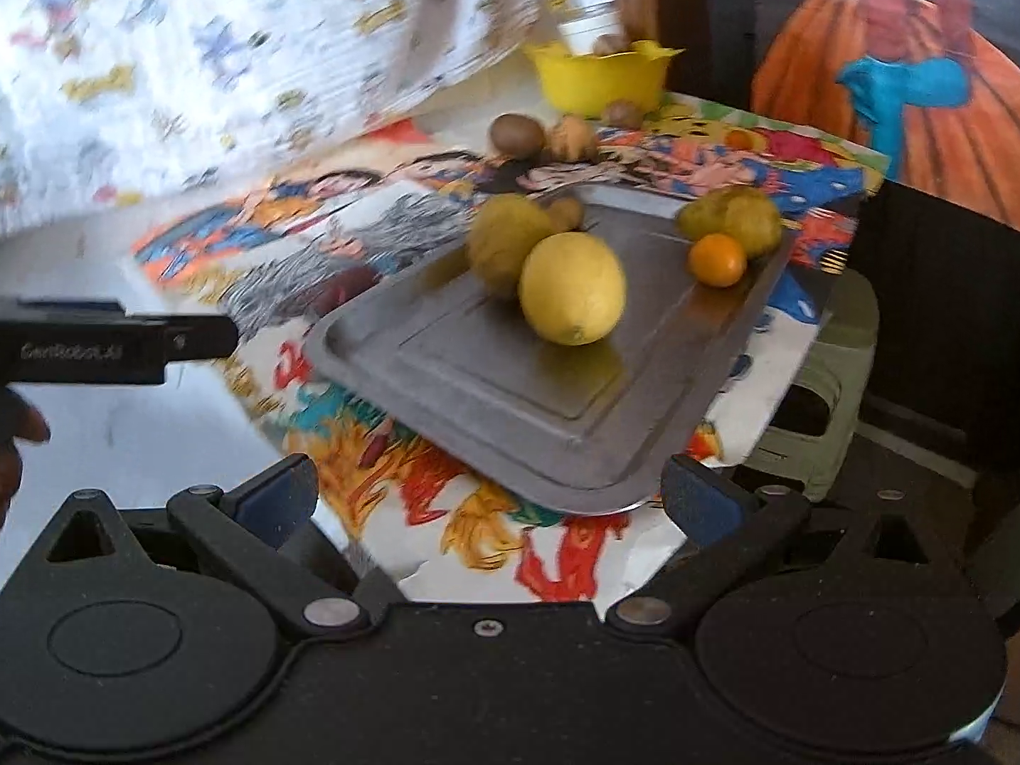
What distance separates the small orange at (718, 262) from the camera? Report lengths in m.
0.297

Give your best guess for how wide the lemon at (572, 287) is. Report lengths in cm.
5.3

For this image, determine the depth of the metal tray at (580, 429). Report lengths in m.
0.228

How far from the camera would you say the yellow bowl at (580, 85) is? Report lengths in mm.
619

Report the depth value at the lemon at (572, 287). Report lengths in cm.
24.8

